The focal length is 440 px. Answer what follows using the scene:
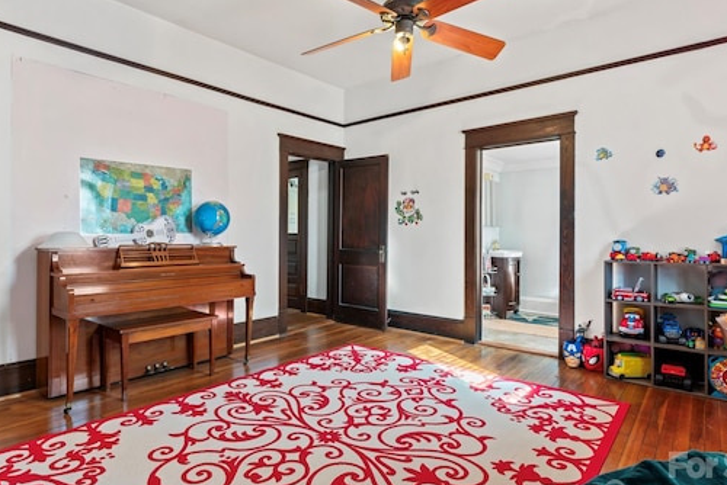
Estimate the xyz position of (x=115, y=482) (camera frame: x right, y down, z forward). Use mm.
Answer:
(-1206, 1165, 2153)

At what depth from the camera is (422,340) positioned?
510 cm

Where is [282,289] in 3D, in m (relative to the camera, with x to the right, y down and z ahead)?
(-0.98, 0.56, 5.32)

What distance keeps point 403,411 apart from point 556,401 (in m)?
1.15

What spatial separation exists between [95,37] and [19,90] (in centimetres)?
80

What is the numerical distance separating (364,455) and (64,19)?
4006 millimetres

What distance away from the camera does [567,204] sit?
168 inches

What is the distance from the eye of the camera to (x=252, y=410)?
3.02 metres

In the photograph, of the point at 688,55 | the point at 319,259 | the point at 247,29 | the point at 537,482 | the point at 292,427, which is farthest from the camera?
the point at 319,259

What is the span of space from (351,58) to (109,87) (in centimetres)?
255

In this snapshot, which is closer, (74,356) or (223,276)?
(74,356)

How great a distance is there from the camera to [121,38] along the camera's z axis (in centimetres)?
384

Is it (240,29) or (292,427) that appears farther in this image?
(240,29)

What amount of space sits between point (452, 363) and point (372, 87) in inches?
145

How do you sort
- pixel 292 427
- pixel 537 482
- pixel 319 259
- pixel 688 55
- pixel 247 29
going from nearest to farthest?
pixel 537 482 → pixel 292 427 → pixel 688 55 → pixel 247 29 → pixel 319 259

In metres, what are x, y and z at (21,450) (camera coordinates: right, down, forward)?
(-1.90, 1.16, 2.44)

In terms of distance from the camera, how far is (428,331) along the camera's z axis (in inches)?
211

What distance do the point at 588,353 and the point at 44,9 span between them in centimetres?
542

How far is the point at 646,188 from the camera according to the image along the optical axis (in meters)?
3.86

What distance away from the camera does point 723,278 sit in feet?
11.7

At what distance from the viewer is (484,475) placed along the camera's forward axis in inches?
89.4

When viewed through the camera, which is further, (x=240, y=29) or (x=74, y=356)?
(x=240, y=29)

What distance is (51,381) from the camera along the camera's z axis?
127 inches
